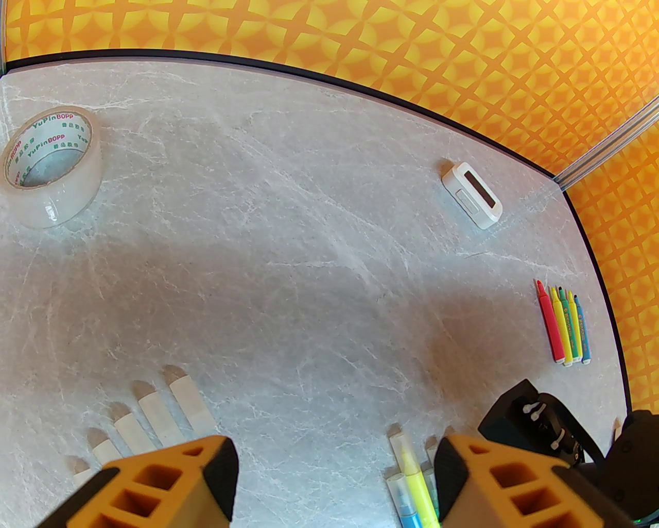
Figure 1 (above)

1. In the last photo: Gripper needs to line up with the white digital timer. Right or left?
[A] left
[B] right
B
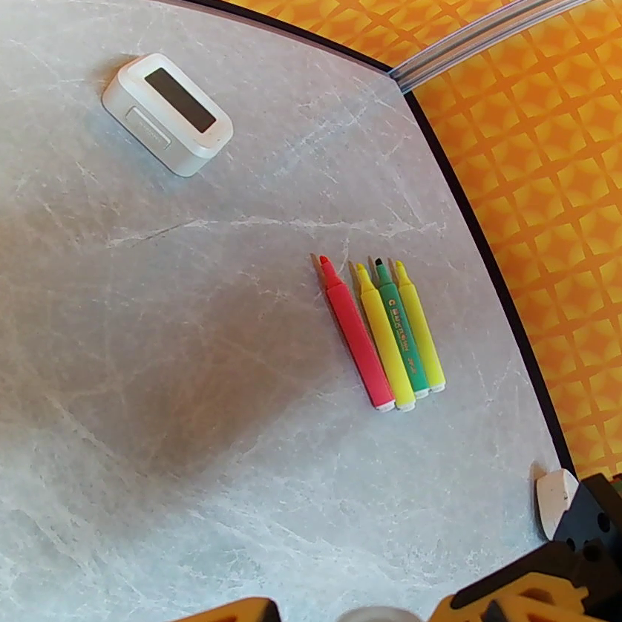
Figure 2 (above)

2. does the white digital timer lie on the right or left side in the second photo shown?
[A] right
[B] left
B
